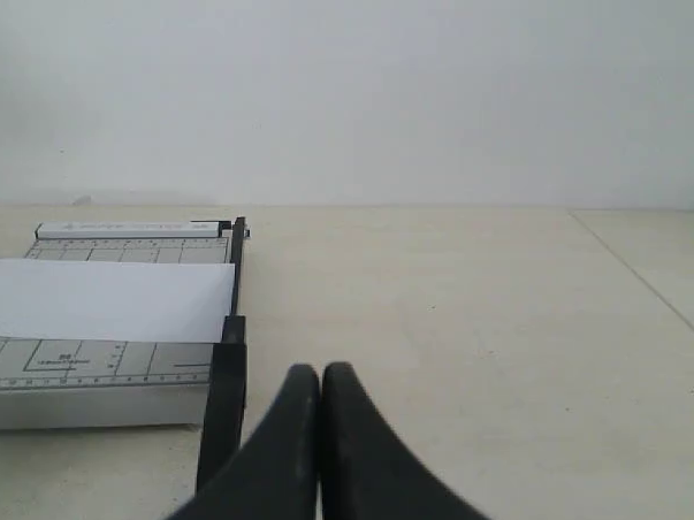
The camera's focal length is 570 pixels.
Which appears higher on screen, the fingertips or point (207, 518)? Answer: the fingertips
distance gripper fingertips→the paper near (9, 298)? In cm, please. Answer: around 39 centimeters
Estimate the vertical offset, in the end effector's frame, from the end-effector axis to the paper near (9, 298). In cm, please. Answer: down by 11 centimeters
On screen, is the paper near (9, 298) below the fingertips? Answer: no
